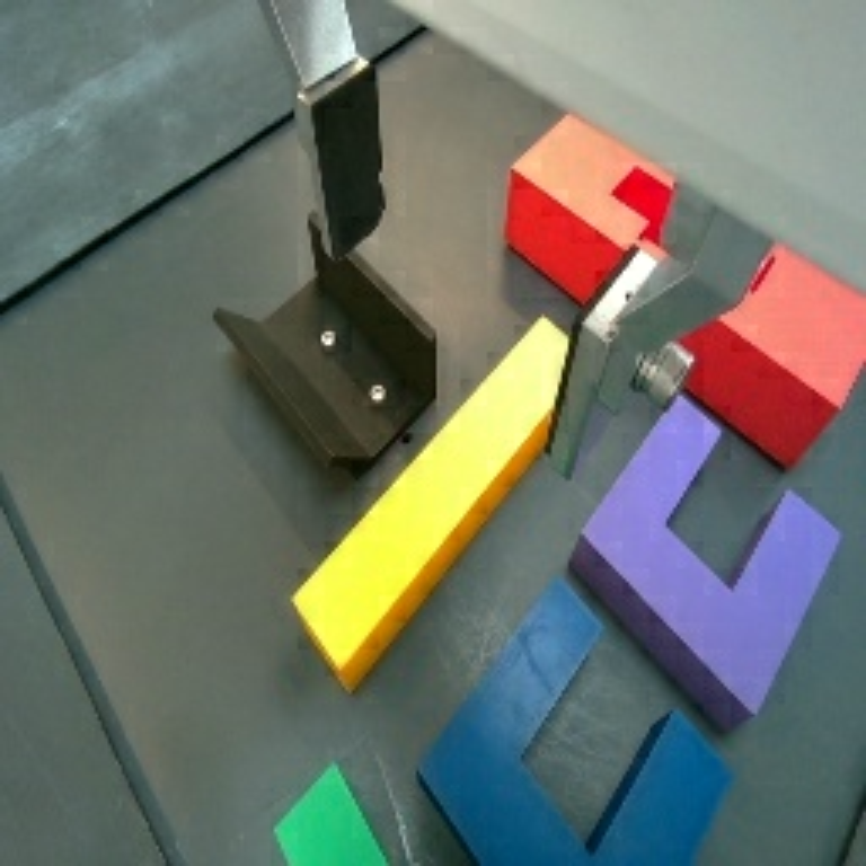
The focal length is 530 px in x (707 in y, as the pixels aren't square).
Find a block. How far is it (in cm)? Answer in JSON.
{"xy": [360, 600], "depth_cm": 25.7}
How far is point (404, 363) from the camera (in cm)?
34.8
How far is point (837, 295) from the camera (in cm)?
31.9
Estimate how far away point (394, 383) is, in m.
0.351
